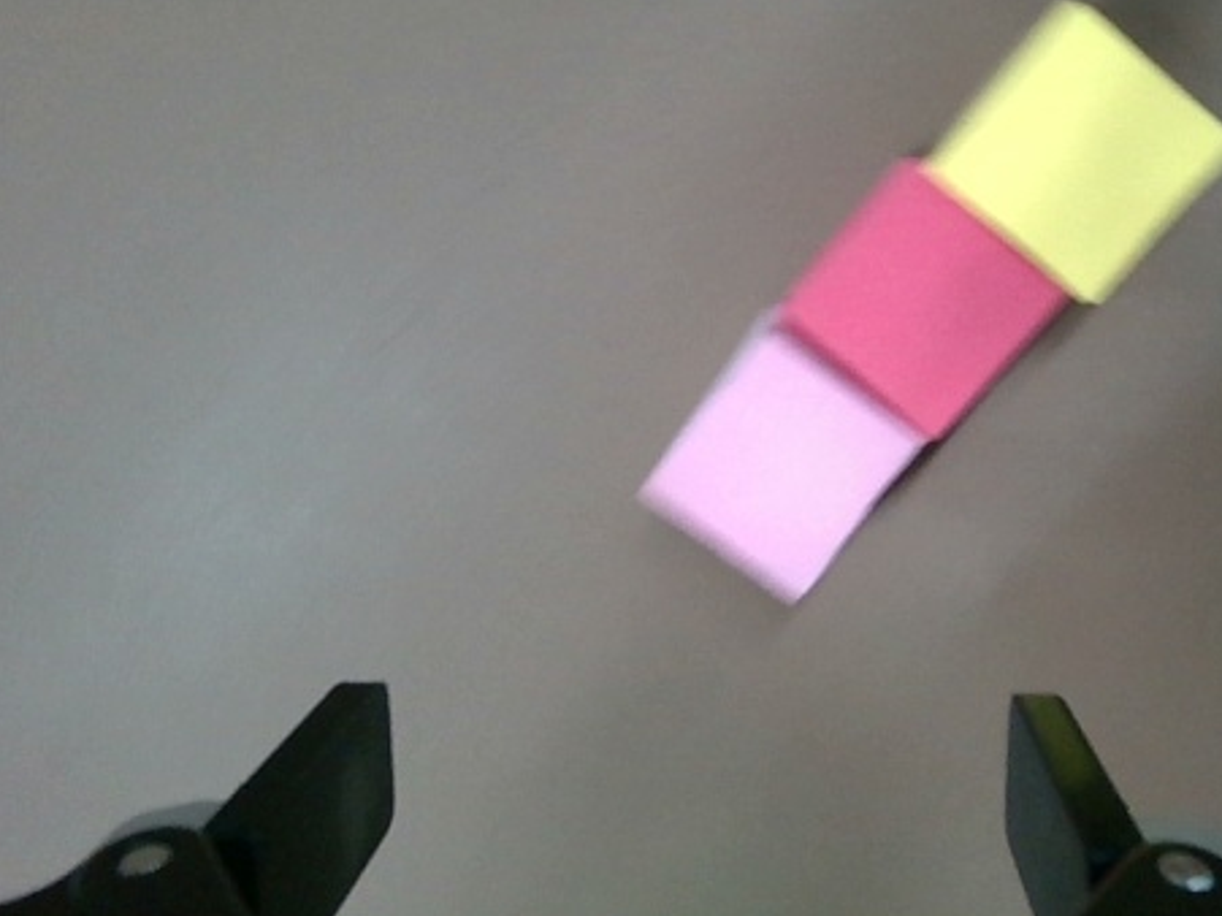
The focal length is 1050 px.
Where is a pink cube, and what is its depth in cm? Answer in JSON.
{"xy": [917, 299], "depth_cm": 30.8}
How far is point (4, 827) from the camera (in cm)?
43.5
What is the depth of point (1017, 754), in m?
0.14
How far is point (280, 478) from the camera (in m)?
0.40
